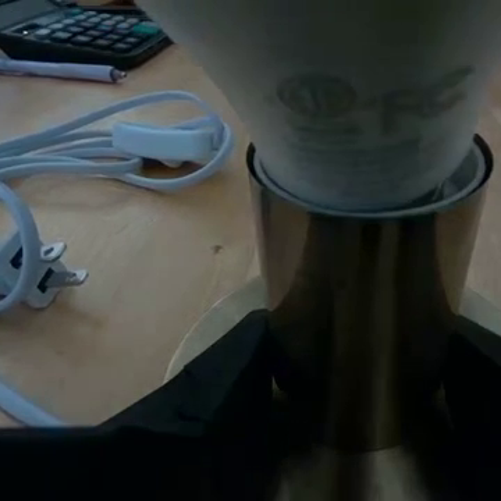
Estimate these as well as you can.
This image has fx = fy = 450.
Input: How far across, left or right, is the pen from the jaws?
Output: Left: 22.1 cm
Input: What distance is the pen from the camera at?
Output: ~36.1 cm
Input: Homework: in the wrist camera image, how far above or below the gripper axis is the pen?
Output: Up: 7.4 cm
